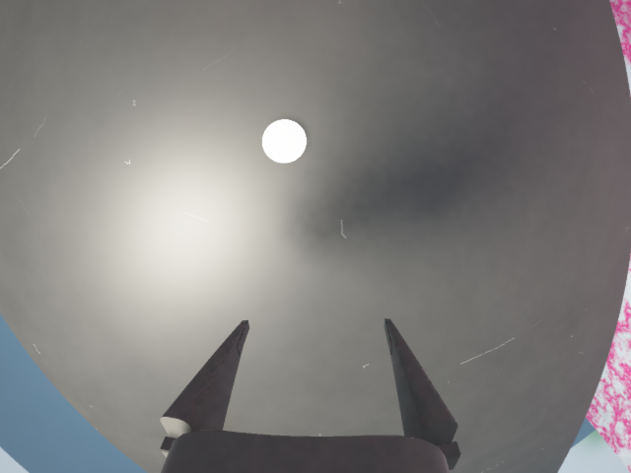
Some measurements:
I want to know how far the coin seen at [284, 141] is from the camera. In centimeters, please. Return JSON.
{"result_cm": 17.2}
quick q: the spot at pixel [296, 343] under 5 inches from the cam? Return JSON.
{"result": false}
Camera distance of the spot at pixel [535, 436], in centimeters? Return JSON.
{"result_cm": 34.2}
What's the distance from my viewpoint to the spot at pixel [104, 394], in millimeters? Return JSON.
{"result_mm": 234}
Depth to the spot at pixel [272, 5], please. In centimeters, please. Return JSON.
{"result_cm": 14.6}
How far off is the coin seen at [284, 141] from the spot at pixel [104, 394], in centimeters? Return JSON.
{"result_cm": 28.7}
